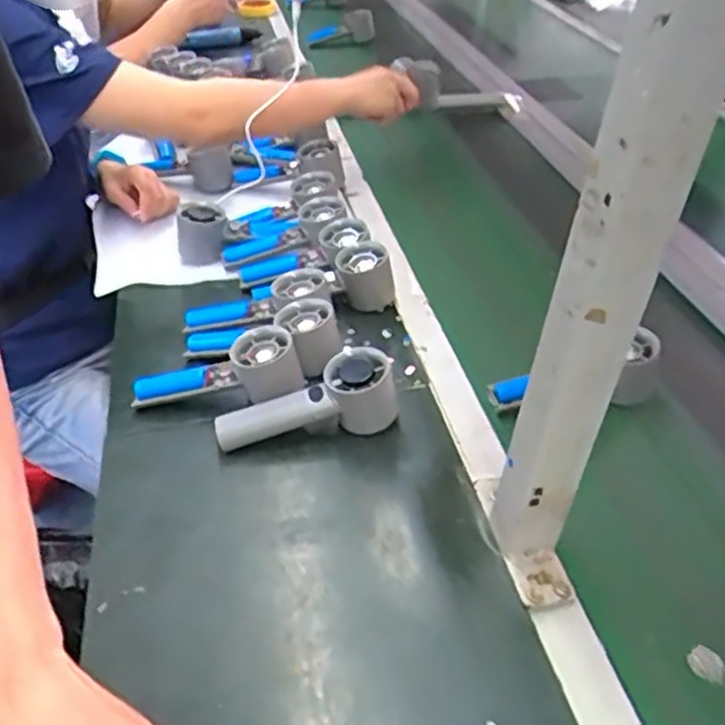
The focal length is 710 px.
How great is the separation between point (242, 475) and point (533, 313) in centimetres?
53.0

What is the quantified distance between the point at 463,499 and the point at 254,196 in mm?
603

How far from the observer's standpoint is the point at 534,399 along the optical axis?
17.65 inches

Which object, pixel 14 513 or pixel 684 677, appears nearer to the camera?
pixel 14 513

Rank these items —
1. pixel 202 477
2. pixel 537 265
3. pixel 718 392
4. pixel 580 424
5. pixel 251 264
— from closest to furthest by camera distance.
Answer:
pixel 580 424, pixel 202 477, pixel 718 392, pixel 251 264, pixel 537 265

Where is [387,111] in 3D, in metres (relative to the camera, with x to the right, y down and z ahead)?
(0.035, -0.363, 1.024)

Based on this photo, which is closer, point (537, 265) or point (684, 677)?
point (684, 677)

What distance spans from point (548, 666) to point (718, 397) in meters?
0.36

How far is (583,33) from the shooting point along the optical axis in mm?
1485

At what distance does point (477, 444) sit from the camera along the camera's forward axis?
622 mm

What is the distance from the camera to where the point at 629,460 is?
60.6 centimetres

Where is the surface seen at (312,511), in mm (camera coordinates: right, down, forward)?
(-41, 122, 577)

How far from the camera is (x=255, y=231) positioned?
2.830 ft

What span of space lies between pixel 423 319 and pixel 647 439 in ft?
0.87

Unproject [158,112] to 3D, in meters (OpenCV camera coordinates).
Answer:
(-0.291, -0.357, 1.011)

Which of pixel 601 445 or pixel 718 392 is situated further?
pixel 718 392

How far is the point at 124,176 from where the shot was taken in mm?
922

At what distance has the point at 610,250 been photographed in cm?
36.4

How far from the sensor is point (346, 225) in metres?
0.81

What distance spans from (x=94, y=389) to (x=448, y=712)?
702 millimetres

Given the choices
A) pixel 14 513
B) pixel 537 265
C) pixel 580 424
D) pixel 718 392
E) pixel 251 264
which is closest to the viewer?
pixel 14 513

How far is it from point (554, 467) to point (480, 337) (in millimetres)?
661

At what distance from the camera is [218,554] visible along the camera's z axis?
548mm
